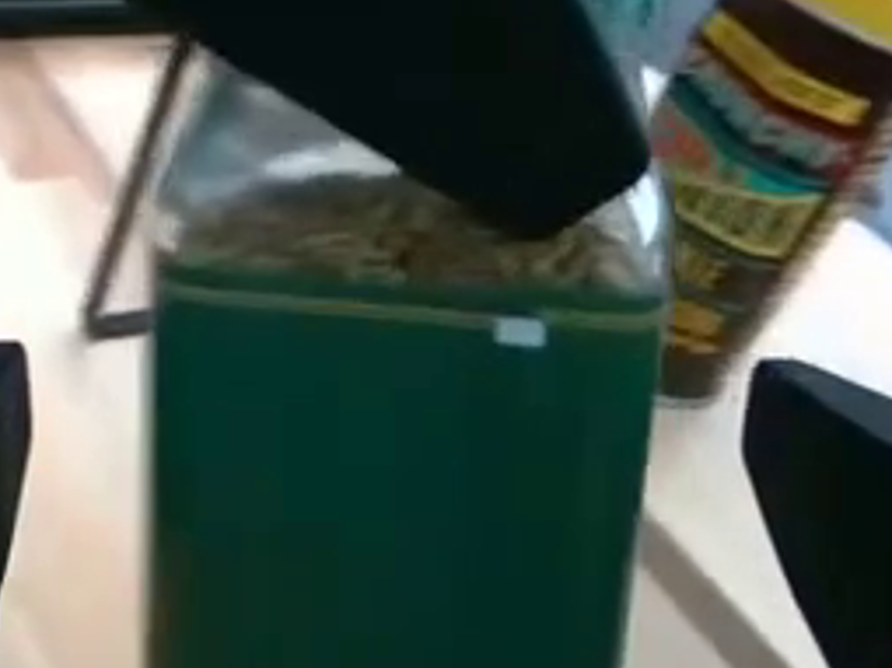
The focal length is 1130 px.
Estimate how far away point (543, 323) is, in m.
0.093
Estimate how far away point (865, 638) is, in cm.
8.8
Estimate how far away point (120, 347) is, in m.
0.447
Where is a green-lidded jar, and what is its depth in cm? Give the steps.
Pixel: (404, 358)
Edge pixels: (151, 447), (640, 470)
Span in the image = √((640 - 151)² + (470 - 447)²) = 490 px
True span ≈ 4.2 cm
Depth = focal length · true span / span in the image = 1130 · 4.2 / 490 = 9.7 cm
